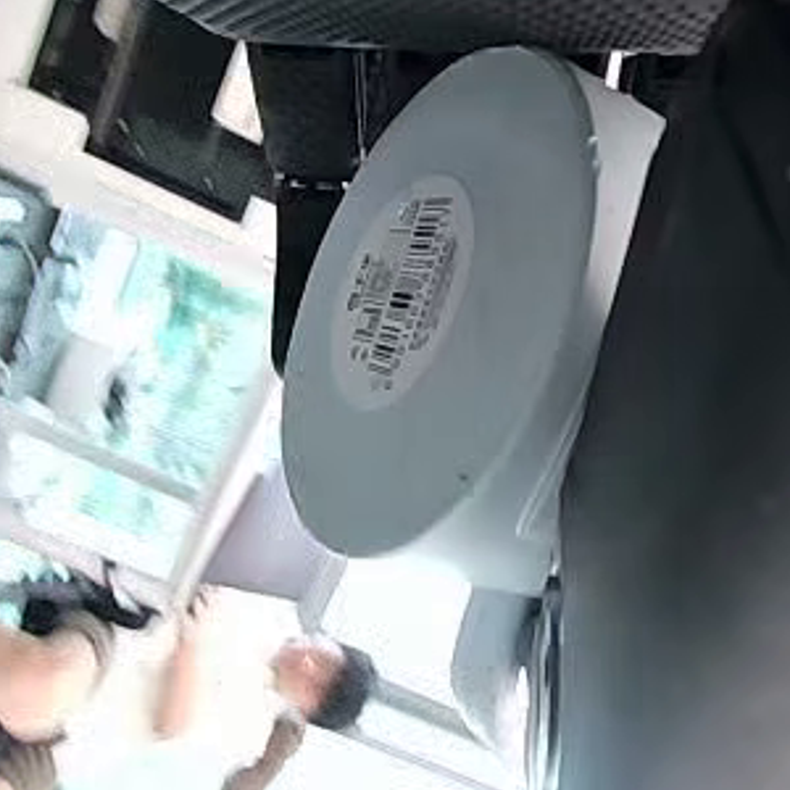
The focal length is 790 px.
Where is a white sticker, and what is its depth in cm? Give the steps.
Location: (406, 277)
Edges: (352, 403), (452, 179)
Apparent size = √((452 − 352)² + (403 − 179)²) = 245 px
True size ≈ 3.0 cm
Depth = focal length × true size ÷ apparent size = 790 × 3.0 ÷ 245 = 9.7 cm
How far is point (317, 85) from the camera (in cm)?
12.7
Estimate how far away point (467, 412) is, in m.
0.076
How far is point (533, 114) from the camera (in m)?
0.086
